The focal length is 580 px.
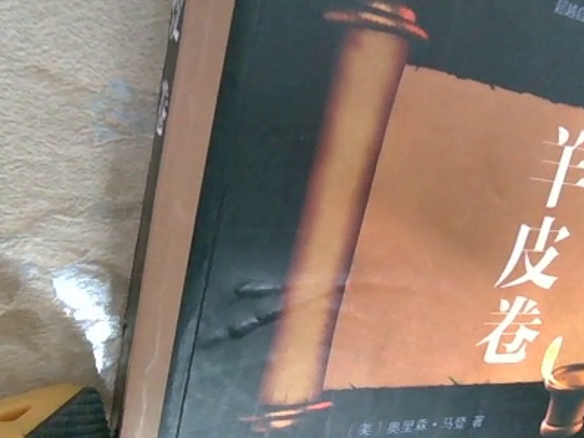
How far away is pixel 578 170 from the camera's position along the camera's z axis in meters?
0.106

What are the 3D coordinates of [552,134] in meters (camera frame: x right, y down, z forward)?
(0.048, -0.015, 0.101)

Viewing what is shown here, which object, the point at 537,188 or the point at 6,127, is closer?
the point at 6,127

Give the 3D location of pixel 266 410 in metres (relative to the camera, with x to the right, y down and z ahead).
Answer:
(-0.004, 0.032, 0.098)

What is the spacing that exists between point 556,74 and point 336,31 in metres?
0.043

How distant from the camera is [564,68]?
0.097 meters

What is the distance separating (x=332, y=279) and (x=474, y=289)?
30 mm

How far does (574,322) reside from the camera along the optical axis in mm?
119

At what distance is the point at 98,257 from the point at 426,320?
0.058 meters

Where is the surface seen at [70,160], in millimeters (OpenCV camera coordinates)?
(-33, -9, 88)

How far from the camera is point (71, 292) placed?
0.311 ft

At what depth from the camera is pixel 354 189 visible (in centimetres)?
9.1

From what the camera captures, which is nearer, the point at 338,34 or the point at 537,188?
the point at 338,34

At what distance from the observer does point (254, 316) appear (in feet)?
0.301

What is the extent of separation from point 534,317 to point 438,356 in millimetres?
23

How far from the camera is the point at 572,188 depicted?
107 millimetres

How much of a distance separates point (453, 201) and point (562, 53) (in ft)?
0.106

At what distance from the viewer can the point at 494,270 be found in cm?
10.6

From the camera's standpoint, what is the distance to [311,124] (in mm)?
85

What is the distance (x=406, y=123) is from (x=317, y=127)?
0.050 feet

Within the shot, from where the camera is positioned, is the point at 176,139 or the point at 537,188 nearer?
the point at 176,139
